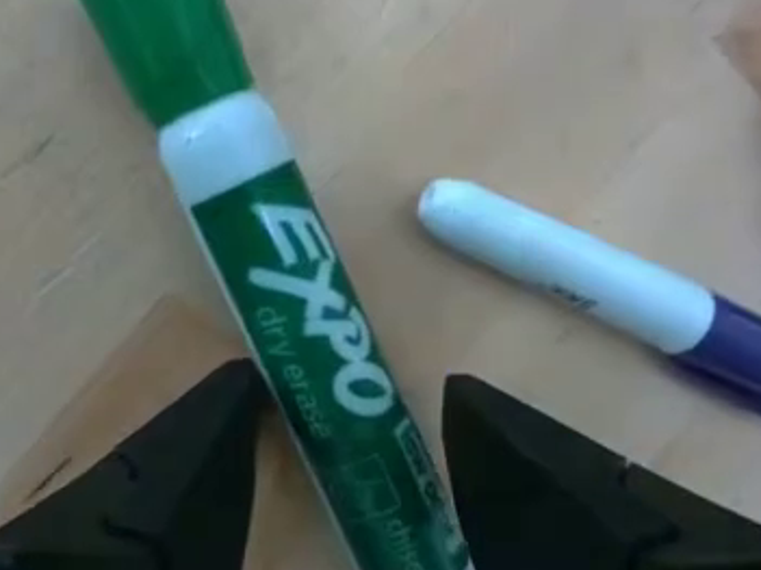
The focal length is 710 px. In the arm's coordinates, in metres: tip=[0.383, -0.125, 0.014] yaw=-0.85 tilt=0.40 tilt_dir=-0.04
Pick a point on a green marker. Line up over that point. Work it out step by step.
Green marker: at (259, 306)
Spot straight below the gripper: (348, 402)
Gap right in the picture ≈ -0.018 m
Gap up in the picture ≈ 0.017 m
Picture right, in the arm's axes = (cos(yaw), sin(yaw)) = (cos(-0.85), sin(-0.85)) = (0.660, -0.751)
Picture up, in the arm's axes = (-sin(yaw), cos(yaw)) = (0.751, 0.660)
Move = gap right × picture right + gap up × picture up = -0.018 × (0.660, -0.751) + 0.017 × (0.751, 0.660) = (0.001, 0.025) m
New position = tip + move = (0.383, -0.125) + (0.001, 0.025) = (0.384, -0.100) m
Length of the move = √(0.001² + 0.025²) = 0.025 m
Already lined up (within 0.02 m)? 0.025 ≥ 0.02, so no
